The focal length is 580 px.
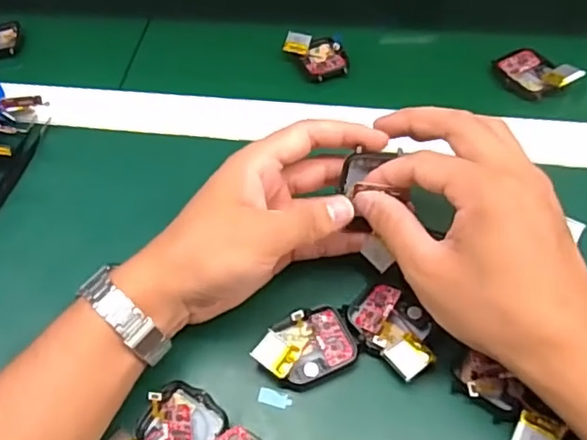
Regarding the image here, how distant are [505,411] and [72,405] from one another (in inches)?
8.40

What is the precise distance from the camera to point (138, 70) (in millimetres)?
1080

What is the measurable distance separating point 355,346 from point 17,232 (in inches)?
9.18

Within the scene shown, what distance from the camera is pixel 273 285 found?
35.3 cm

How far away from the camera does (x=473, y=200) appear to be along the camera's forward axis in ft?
0.901

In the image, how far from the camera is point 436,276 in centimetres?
28.6

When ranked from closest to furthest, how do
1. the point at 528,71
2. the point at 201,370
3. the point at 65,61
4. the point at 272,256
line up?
the point at 272,256
the point at 201,370
the point at 528,71
the point at 65,61

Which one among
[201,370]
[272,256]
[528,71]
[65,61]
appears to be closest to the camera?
[272,256]

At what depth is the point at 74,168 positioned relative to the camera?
410 millimetres

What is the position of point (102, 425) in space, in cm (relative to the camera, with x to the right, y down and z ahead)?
(-9.6, 10.0, 28.8)

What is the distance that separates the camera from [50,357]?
0.274 meters

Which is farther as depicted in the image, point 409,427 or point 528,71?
point 528,71

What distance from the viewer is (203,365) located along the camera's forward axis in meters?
0.330

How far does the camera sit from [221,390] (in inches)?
12.79

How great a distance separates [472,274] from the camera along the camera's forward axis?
278 mm

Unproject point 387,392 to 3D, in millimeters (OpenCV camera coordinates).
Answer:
(47, 89, 328)

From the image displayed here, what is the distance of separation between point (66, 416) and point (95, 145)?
0.735ft

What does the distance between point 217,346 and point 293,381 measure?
1.88 inches

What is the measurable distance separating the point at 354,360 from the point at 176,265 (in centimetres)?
11.2

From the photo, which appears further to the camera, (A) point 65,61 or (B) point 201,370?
(A) point 65,61

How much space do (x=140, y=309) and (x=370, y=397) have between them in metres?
0.132

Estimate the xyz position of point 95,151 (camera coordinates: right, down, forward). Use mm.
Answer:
(-153, -53, 423)
